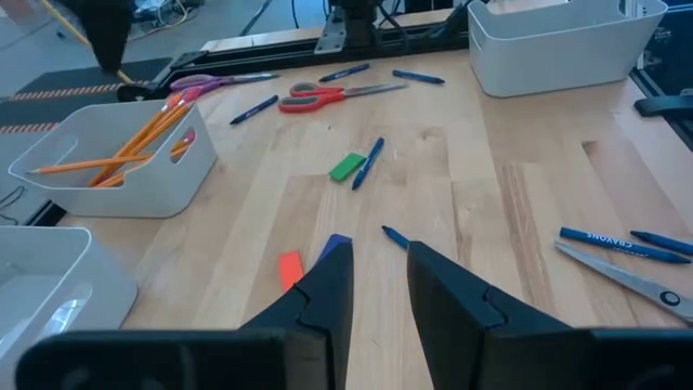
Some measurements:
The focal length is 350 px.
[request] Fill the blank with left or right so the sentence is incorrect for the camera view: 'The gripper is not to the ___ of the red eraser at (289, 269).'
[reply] right
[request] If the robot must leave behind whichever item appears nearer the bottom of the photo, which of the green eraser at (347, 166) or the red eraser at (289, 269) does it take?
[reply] the green eraser
